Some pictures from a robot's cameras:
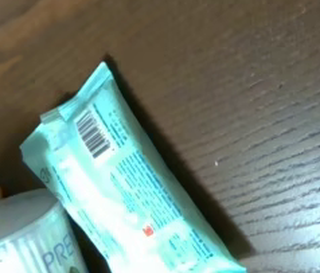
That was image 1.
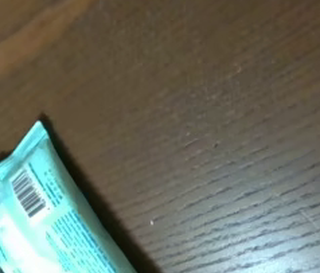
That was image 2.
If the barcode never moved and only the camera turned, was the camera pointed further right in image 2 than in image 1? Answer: yes
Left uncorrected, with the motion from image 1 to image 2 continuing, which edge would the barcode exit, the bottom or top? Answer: bottom
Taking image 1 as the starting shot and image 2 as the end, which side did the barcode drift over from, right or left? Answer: right
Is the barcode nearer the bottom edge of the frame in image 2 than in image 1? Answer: yes
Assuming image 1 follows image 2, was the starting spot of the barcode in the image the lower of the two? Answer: yes
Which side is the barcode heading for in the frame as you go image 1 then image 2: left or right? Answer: left
